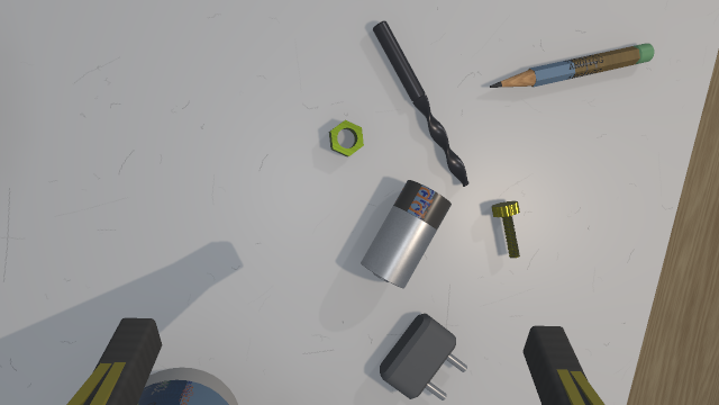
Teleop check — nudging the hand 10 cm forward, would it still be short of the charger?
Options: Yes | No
No
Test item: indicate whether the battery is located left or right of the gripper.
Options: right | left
right
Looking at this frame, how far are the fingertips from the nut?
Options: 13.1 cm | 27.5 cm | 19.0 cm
13.1 cm
